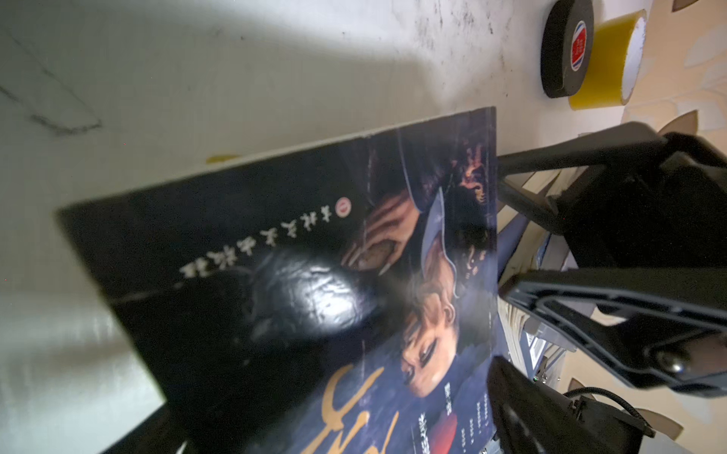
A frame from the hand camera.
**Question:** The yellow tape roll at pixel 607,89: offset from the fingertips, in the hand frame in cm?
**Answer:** right 27.8 cm / up 8.9 cm / forward 26.0 cm

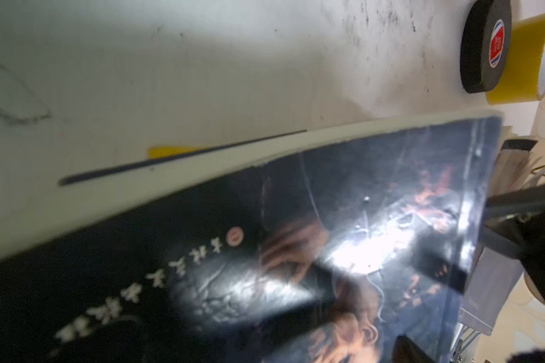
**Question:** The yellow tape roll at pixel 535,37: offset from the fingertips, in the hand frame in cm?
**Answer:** right 28.2 cm / up 13.2 cm / forward 25.8 cm

